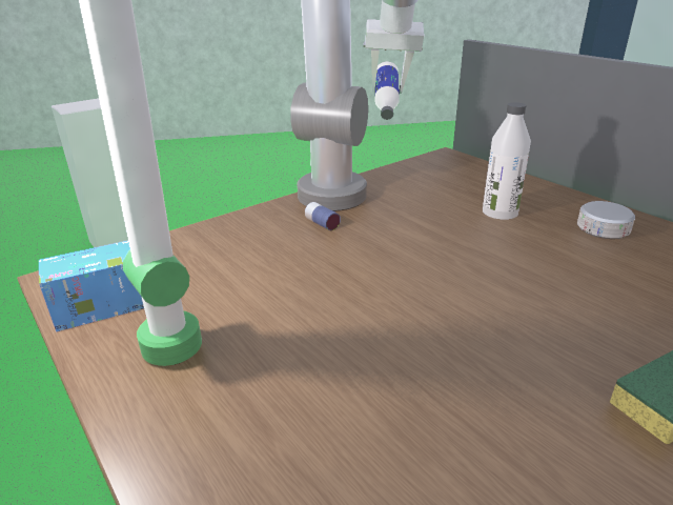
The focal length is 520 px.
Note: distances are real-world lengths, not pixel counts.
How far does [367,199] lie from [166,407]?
59.3 cm

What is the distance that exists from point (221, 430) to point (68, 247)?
2.44 m

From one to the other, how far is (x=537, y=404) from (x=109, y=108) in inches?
20.68

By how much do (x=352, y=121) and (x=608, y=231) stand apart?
467mm

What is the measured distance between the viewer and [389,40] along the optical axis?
1.15 meters

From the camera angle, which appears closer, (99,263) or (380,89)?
(99,263)

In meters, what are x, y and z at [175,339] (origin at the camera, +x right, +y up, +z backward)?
(-0.188, -0.101, -0.612)

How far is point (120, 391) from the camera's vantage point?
0.59 m

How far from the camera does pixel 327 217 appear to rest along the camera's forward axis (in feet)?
2.96

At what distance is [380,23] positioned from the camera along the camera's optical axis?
1139 millimetres

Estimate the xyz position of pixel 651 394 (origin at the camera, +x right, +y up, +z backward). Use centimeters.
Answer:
(31.8, -14.3, -52.9)

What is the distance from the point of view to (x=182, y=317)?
62.6cm

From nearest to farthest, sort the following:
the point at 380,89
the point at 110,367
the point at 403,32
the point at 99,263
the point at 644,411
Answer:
the point at 644,411
the point at 110,367
the point at 99,263
the point at 403,32
the point at 380,89

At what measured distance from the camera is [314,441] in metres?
0.53

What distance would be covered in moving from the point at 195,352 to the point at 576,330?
1.576 feet

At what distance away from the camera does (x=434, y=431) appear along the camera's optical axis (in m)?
0.53

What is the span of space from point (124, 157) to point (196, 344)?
0.24 metres

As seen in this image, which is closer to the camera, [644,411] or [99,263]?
[644,411]

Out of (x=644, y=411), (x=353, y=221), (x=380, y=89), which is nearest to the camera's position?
(x=644, y=411)

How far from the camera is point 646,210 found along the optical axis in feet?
3.29

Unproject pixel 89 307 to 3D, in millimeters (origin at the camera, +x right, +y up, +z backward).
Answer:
(-324, -72, -688)

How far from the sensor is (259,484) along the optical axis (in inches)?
19.03

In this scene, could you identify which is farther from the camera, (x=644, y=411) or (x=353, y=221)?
(x=353, y=221)
